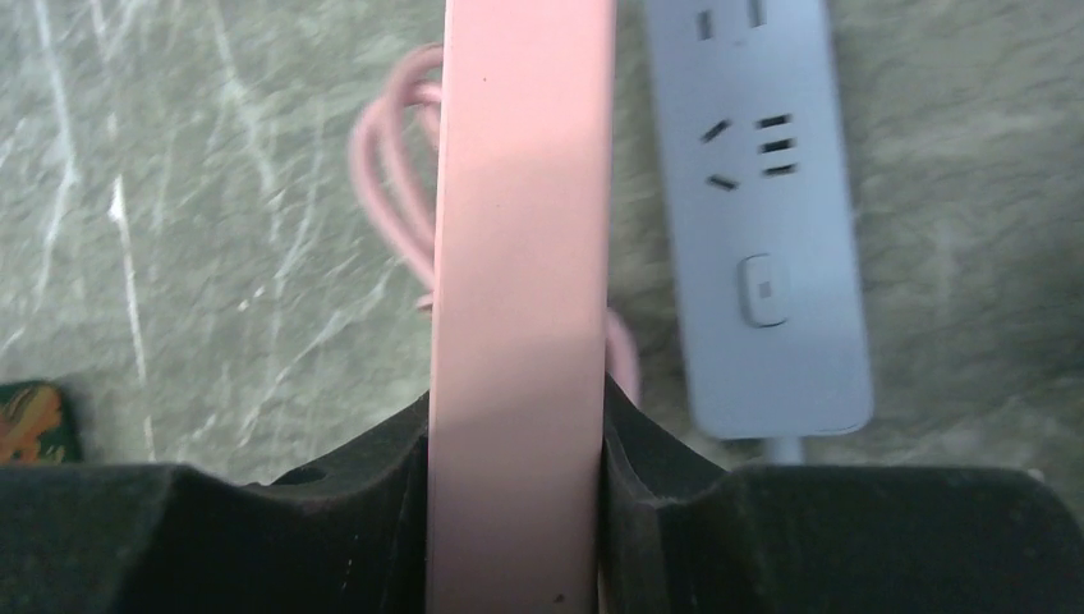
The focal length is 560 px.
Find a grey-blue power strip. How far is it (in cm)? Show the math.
Pixel: (761, 219)
Opposite edges: (670, 225), (851, 204)
Size in the image = sqrt((851 - 670)^2 + (225 - 204)^2) = 182 px
Actual size ≈ 4.4 cm
Distance from the camera = focal length * actual size / size in the image = 560 * 4.4 / 182 = 13.5 cm
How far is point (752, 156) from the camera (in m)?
0.14
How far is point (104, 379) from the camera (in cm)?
26.9
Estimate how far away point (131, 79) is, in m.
0.26
